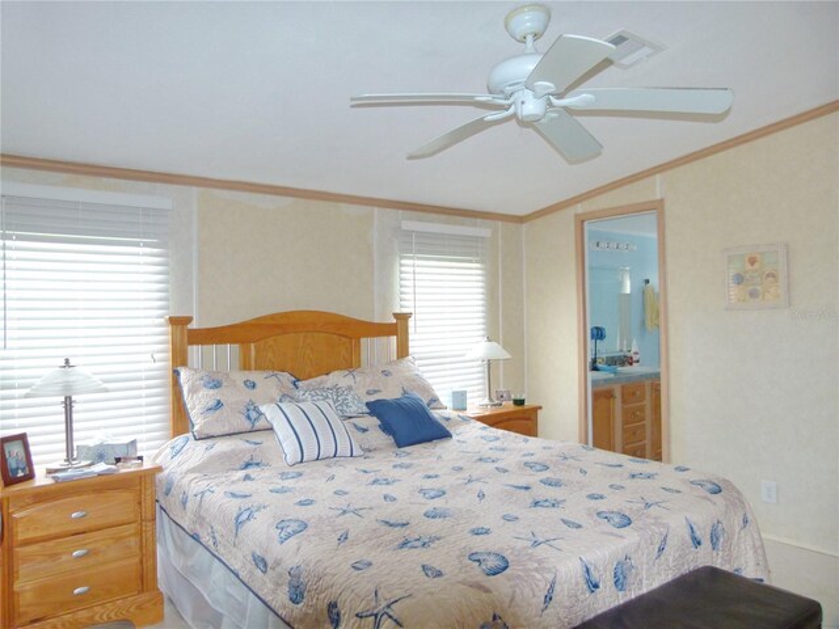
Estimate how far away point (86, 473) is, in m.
2.639
